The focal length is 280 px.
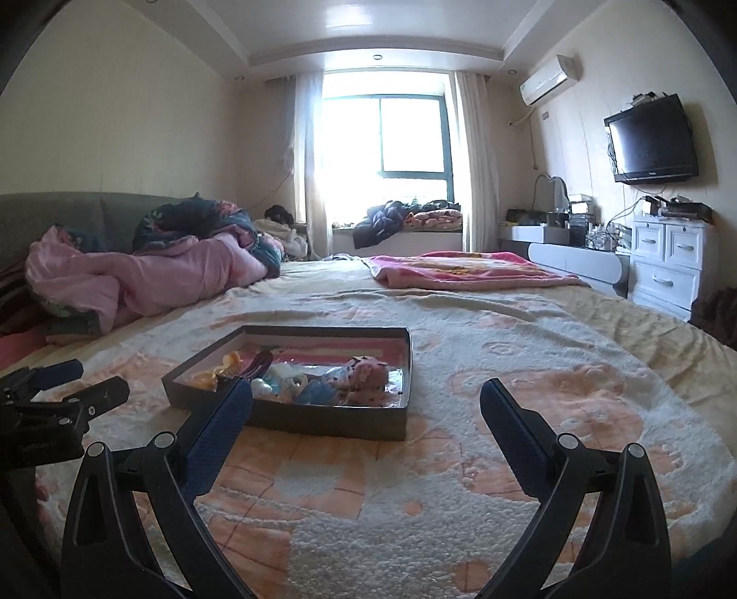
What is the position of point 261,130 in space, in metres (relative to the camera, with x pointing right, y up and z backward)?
(-1.196, 1.993, -2.674)

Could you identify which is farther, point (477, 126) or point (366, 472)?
point (477, 126)

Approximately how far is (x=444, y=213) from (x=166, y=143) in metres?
2.787

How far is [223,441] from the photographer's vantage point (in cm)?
7.7

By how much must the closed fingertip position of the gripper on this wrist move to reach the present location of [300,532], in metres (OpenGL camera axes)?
(-0.044, -0.114, -0.007)

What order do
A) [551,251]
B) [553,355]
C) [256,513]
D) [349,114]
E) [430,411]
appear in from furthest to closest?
[349,114] > [551,251] > [553,355] > [430,411] > [256,513]

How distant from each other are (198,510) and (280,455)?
9.7cm

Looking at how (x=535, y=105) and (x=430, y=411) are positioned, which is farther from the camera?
(x=535, y=105)

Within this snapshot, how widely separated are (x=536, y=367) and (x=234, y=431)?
0.389 metres

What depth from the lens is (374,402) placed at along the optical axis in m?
0.271

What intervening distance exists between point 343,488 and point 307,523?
4.6 cm

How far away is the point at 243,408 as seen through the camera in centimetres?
9.6

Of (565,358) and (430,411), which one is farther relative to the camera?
(565,358)

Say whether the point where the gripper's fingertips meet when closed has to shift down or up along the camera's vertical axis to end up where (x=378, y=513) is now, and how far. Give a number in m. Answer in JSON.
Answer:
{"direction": "down", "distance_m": 0.109}

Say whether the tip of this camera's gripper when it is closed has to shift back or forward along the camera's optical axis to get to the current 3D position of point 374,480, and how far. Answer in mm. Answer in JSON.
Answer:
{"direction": "forward", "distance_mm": 65}

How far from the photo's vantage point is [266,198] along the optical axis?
281.6 cm

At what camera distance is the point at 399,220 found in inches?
113.46

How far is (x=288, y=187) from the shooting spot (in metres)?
2.786

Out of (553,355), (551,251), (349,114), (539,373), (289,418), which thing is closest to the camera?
(289,418)

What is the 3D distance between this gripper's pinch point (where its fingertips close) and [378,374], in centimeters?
16.8

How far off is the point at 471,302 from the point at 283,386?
517 mm

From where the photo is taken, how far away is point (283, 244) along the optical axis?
90.21 inches

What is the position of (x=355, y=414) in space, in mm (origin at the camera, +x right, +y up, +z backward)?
(-9, -101, -243)

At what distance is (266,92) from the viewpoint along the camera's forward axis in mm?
2552

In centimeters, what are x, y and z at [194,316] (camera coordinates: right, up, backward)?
(-47.1, -3.8, -68.0)

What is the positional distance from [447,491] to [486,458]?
5.2 centimetres

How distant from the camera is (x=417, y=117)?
3126 mm
